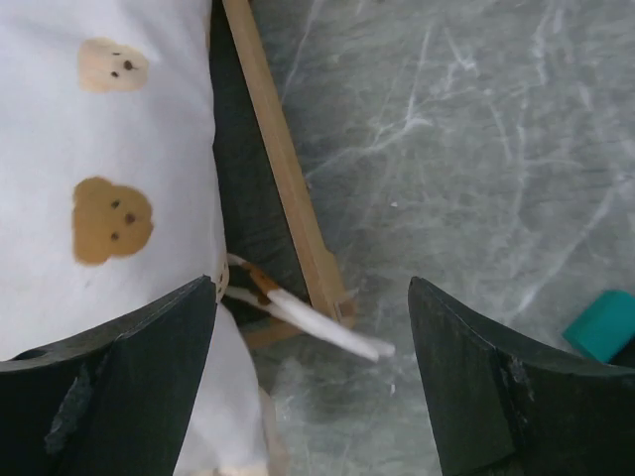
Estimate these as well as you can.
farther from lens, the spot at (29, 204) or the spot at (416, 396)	The spot at (416, 396).
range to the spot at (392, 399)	12.4in.
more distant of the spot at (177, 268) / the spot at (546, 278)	The spot at (546, 278).
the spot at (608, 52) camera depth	12.7in.
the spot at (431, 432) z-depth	12.1in.
